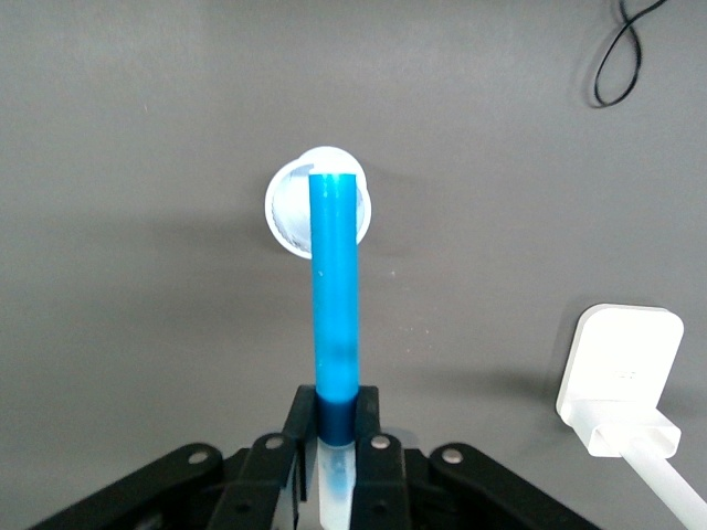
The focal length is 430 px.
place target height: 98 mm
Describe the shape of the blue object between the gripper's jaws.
It is a long, straight cylinder.
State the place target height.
The place target height is 98 mm.
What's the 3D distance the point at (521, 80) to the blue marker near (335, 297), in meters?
Roughly 0.384 meters.
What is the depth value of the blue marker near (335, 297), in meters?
Roughly 0.136 meters.
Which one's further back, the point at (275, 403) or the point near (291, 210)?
The point at (275, 403).
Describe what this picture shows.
A black gripper holds a blue, marker-like cylinder over a plain grey surface, with a round white object behind its tip, a white object with a handle at the right and a thin black cable at the top right.
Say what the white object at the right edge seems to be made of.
Smooth white plastic
